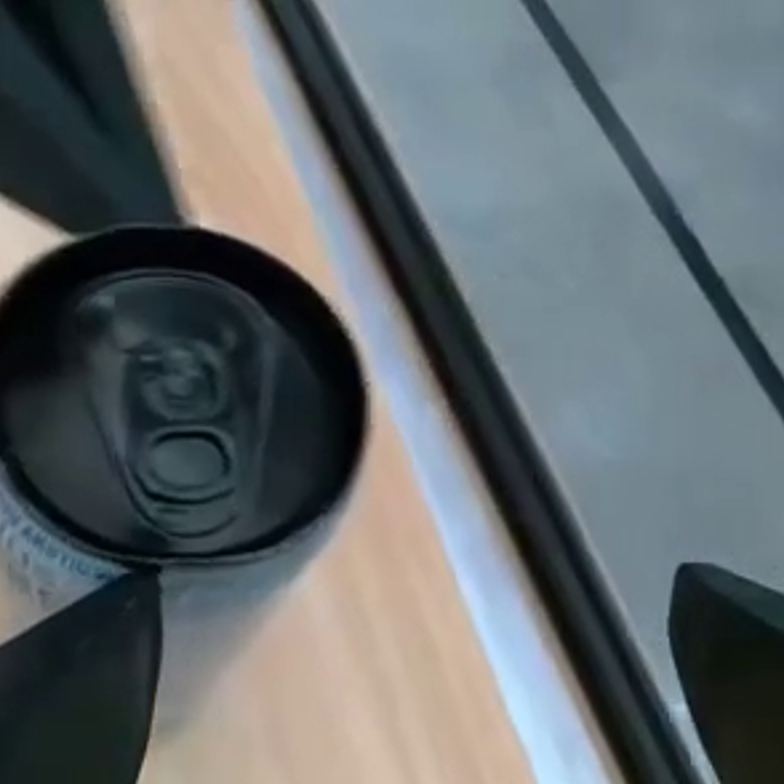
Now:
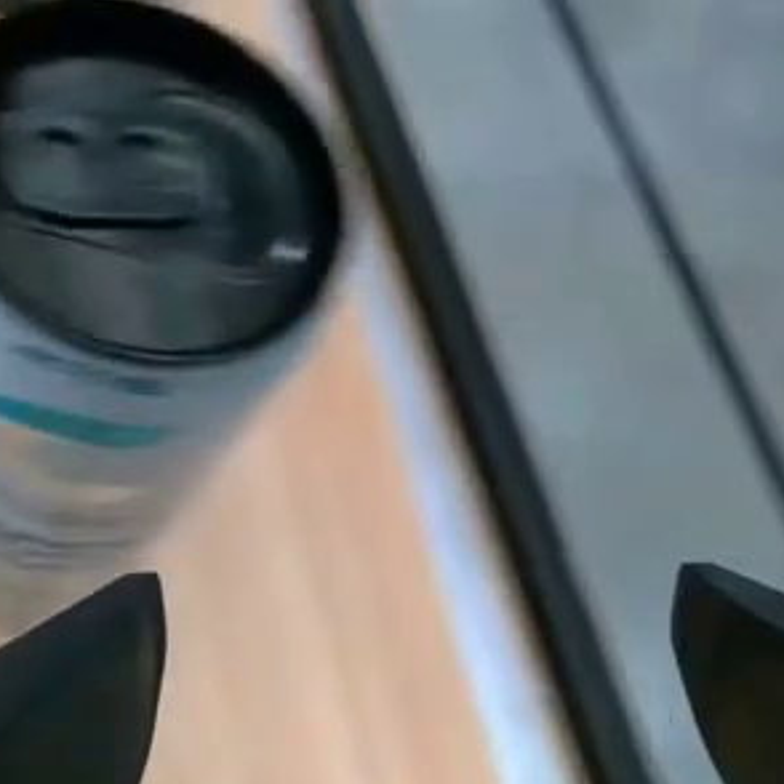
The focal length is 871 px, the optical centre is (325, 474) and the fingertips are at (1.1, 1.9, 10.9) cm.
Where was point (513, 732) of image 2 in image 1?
[560, 764]
